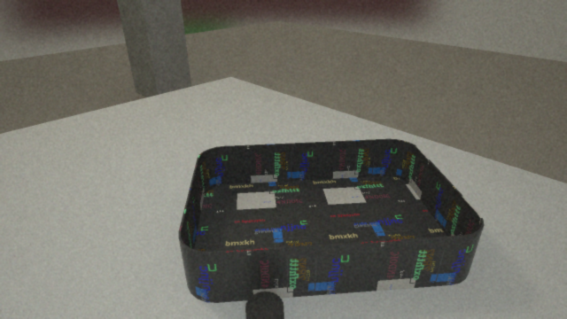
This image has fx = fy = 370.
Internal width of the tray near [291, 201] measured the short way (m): 0.186
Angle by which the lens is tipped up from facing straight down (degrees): 62
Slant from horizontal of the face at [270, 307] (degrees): 0
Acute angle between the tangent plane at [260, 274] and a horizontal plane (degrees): 90
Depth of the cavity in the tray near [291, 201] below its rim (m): 0.054
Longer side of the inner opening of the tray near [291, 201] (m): 0.262
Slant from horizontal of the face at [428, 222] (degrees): 0
